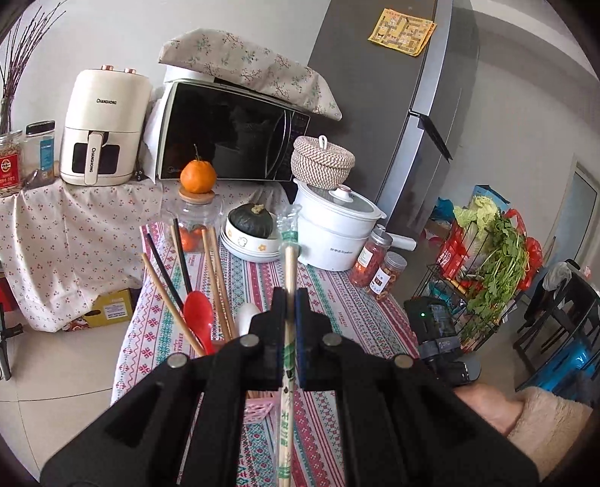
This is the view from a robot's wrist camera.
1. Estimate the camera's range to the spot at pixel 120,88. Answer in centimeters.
Approx. 31.0 centimeters
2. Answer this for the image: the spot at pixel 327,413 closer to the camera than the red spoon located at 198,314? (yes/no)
No
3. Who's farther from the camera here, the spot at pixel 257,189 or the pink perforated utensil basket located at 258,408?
The spot at pixel 257,189
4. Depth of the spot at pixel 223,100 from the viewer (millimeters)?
Approx. 464 millimeters
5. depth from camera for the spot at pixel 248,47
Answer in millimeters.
Approx. 399 millimeters
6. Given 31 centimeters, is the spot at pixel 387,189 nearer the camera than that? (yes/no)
No
